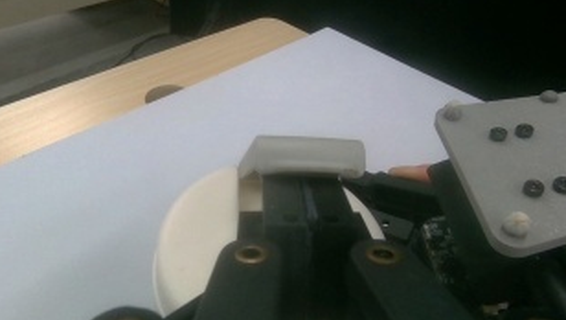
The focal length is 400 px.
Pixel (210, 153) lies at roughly 33 centimeters from the camera.
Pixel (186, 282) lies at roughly 10 centimeters from the camera.
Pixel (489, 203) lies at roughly 10 centimeters from the camera.
